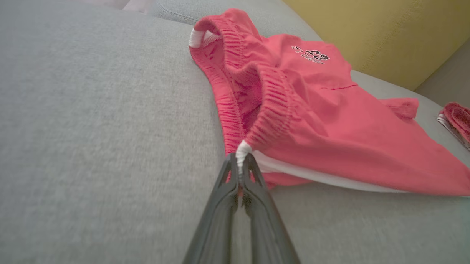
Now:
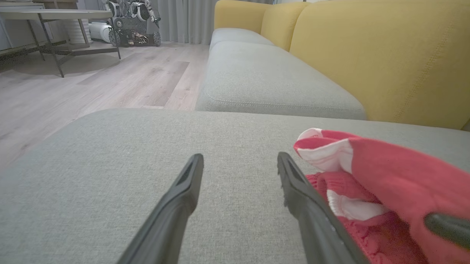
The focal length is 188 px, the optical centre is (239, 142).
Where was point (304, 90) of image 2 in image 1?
[276, 23]
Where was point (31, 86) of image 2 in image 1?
out of view
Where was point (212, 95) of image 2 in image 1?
[166, 6]
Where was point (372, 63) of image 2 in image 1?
[351, 8]
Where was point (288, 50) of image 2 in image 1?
out of view
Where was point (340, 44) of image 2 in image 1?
out of view
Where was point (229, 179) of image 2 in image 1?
[168, 82]
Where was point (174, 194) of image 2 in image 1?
on the gripper
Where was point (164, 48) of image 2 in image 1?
out of view
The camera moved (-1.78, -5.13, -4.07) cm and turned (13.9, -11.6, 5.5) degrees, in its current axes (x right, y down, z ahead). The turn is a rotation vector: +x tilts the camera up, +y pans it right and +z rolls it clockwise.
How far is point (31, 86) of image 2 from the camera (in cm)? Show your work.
Same point in image 1: out of view, so can't triangulate
Estimated depth ≈ 125.5 cm
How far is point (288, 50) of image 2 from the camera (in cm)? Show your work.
Same point in image 1: out of view, so can't triangulate
Estimated depth ≈ 148.6 cm
